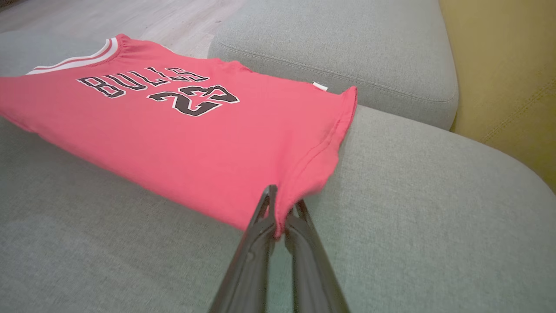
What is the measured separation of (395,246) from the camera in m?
0.196

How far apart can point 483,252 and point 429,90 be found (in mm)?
330

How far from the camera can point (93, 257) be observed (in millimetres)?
169

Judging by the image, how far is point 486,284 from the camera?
18.7 cm

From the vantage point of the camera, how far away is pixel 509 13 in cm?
37.6

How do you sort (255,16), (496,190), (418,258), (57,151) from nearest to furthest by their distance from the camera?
(418,258) < (57,151) < (496,190) < (255,16)

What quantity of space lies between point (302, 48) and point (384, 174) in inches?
12.93

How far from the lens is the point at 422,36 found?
1.618 ft

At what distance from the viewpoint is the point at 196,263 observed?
173 millimetres

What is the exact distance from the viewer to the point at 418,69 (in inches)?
16.68

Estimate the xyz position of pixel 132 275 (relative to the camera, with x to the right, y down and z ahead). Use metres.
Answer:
(-0.115, 0.080, 0.165)

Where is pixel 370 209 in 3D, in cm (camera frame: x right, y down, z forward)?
(9.2, 3.6, 21.4)

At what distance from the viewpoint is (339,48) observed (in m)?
0.431

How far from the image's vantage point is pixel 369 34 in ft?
1.496

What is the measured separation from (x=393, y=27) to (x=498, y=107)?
282 mm

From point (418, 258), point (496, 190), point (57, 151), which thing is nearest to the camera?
point (418, 258)

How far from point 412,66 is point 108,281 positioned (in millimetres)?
567

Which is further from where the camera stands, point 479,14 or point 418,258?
point 479,14

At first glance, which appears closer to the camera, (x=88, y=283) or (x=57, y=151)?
(x=88, y=283)

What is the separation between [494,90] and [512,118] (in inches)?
2.53

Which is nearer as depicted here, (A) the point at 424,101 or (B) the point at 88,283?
(B) the point at 88,283

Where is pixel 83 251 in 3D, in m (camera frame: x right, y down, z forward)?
(-0.161, 0.064, 0.171)

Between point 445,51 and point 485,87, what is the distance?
6.02 inches
